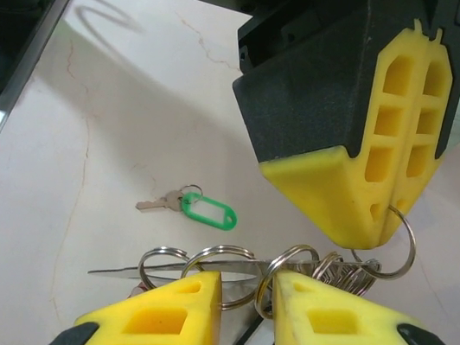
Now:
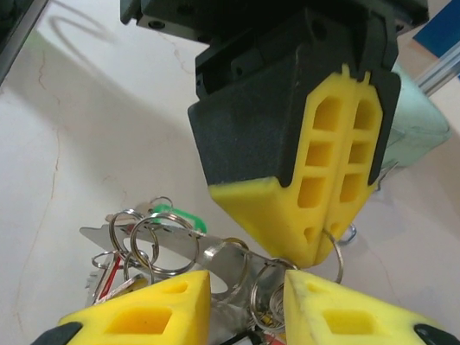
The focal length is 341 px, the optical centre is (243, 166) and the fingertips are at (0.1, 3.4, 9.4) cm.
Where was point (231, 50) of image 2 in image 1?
[282, 15]
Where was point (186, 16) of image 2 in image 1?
out of view
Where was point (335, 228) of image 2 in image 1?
[401, 205]
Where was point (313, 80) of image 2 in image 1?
[385, 36]
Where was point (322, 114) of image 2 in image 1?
[393, 76]
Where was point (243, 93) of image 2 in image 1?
[300, 58]
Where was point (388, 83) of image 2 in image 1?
out of view
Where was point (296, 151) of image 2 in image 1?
[365, 117]
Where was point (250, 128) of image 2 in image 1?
[310, 95]
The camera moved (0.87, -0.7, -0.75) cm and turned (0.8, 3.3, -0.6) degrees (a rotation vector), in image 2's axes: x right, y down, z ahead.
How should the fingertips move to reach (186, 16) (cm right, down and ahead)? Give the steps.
In image 1: out of view, so can't triangulate
Estimated depth ~ 10.2 cm
Right of the camera = (x - centre x) * depth / focal length = (186 - 243) * 10.2 / 341 = -1.7 cm
Down from the camera = (y - centre y) * depth / focal length = (16 - 166) * 10.2 / 341 = -4.5 cm
From the fingertips = (right, down, depth) - fingertips = (-1.7, -4.5, 10.2) - (0.1, 3.4, 9.4) = (-1.8, -7.9, 0.8) cm
If I closed now, would that point be between the fingertips? no
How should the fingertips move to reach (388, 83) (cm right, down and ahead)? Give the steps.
In image 1: out of view, so can't triangulate
Estimated depth ~ 11.4 cm
Right of the camera = (x - centre x) * depth / focal length = (388 - 243) * 11.4 / 341 = 4.8 cm
Down from the camera = (y - centre y) * depth / focal length = (83 - 166) * 11.4 / 341 = -2.8 cm
From the fingertips = (right, down, depth) - fingertips = (4.8, -2.8, 11.4) - (0.1, 3.4, 9.4) = (4.7, -6.2, 2.0) cm
If I closed now, would that point be between the fingertips? no
